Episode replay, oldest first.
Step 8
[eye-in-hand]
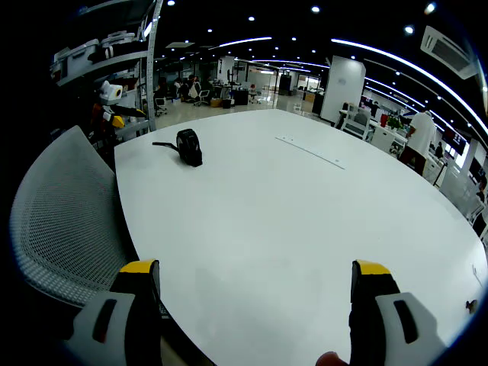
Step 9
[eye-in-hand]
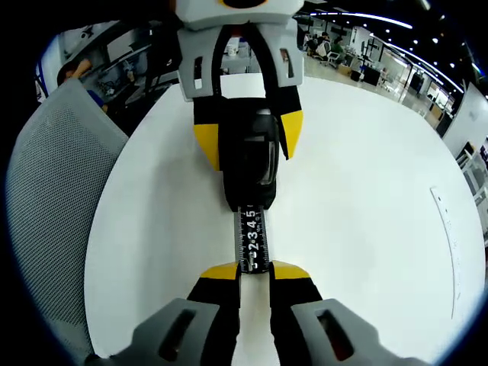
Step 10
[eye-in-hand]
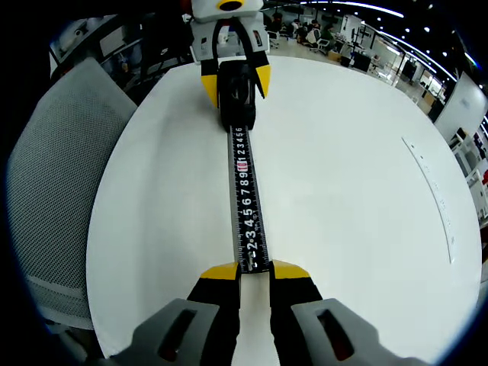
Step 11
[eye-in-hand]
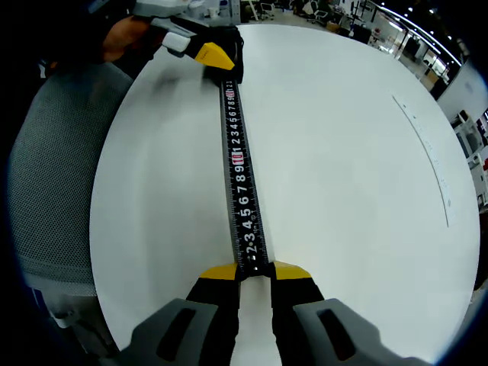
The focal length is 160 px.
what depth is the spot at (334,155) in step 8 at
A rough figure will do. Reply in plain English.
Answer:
The depth is 0.59 m.
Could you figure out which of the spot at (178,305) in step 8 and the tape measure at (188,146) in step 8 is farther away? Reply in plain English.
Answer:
The tape measure at (188,146) in step 8 is further away.
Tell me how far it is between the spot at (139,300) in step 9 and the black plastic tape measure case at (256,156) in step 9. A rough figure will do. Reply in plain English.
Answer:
Looks like 0.17 m.
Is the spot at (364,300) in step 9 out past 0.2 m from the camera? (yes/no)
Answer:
no
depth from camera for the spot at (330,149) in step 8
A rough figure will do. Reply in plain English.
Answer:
About 0.63 m from the camera.
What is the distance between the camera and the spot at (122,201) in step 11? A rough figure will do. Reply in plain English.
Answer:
Roughly 0.15 m from the viewpoint.
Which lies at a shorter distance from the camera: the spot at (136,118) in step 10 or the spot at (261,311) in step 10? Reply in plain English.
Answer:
That would be the spot at (261,311) in step 10.
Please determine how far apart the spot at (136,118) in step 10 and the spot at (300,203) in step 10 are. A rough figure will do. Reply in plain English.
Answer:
Close to 0.33 m.
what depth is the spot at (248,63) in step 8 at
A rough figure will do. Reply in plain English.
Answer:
That's 5.17 m.
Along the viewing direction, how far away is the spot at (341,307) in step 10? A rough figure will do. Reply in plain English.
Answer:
0.05 m from the camera.
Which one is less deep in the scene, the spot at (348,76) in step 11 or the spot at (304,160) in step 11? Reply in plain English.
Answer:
The spot at (304,160) in step 11 is nearer.
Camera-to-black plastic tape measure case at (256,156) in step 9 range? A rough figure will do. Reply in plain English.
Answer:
Roughly 0.11 m.
